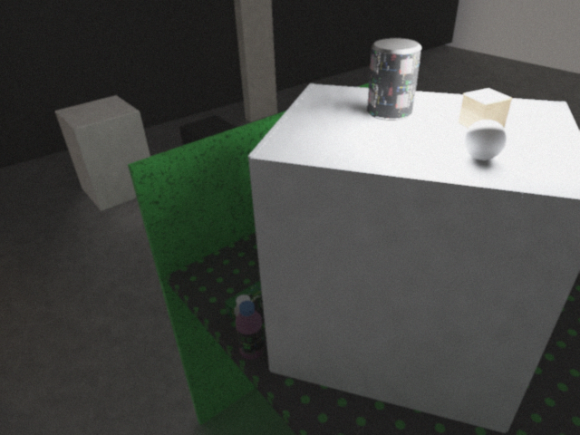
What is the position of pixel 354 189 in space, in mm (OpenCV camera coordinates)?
(87, -37, 606)

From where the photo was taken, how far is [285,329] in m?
0.817

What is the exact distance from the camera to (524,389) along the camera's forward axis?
0.714 m

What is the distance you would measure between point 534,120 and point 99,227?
238.3cm

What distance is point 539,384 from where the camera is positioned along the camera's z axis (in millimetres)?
863

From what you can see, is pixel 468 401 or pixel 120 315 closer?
pixel 468 401

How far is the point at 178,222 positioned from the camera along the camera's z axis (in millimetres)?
1124

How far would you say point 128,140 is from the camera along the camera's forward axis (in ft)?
8.549

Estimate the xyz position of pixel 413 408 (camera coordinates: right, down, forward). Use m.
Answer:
(0.228, 0.352, 0.829)

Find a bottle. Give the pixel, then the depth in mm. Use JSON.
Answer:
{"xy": [249, 331], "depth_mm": 885}

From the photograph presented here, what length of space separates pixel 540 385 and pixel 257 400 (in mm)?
1036

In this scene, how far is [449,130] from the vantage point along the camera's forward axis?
0.682 m

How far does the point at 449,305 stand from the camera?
2.186 feet

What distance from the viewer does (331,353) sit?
81.5 cm

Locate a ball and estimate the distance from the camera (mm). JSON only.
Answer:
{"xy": [485, 140], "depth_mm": 567}

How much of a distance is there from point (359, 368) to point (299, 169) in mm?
409

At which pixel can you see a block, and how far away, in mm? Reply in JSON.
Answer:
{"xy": [484, 107], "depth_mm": 642}

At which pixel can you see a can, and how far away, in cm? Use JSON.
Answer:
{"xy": [392, 79], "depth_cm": 67.5}

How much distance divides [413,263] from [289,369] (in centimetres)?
37.8

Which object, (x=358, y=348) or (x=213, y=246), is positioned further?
(x=213, y=246)

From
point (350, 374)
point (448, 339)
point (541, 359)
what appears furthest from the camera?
point (541, 359)
